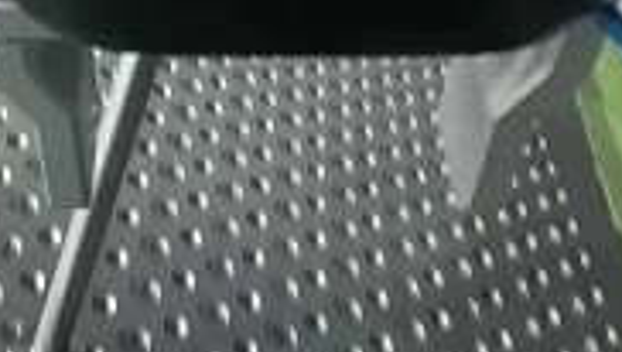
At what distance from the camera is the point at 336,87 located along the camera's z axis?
1.422 feet

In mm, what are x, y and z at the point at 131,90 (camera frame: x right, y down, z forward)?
(-35, -17, 202)

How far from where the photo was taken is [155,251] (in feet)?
0.999

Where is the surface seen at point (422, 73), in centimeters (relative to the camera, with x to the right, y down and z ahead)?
(4.9, -4.6, 47.2)

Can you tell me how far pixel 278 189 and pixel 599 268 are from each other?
0.401 ft

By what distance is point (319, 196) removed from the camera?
0.356m

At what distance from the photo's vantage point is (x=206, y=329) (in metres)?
0.281

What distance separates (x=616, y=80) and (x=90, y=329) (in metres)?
0.372

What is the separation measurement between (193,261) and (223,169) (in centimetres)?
5.4

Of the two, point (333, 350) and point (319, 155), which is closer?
point (333, 350)

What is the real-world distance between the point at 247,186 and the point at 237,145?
0.96 inches

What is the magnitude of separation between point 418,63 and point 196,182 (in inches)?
6.86

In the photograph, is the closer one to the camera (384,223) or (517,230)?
(384,223)

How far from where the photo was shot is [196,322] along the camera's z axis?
0.925 ft

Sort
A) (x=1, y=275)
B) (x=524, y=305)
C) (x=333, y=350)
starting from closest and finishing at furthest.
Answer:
(x=1, y=275)
(x=333, y=350)
(x=524, y=305)

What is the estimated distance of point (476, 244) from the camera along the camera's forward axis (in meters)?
0.369

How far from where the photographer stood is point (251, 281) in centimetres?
30.5

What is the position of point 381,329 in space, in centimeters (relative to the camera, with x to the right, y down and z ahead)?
(2.0, 4.5, 31.0)

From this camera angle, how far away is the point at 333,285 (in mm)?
318

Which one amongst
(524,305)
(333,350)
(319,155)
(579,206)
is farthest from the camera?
(579,206)

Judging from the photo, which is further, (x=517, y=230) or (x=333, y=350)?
(x=517, y=230)

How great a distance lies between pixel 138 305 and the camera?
0.912ft

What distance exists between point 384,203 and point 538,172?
92 millimetres
